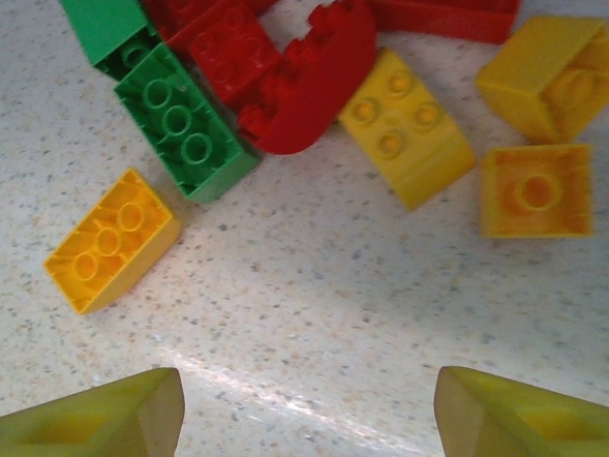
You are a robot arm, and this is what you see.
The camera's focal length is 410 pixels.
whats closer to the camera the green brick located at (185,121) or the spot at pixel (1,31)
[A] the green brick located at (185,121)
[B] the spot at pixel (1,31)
A
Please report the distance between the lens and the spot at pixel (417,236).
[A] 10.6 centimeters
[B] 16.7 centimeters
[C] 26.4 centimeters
B
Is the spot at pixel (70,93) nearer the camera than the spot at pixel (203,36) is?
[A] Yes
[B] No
B
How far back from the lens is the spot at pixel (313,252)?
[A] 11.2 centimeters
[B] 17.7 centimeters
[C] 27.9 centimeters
B
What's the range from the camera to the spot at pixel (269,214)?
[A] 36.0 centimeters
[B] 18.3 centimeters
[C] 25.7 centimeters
B
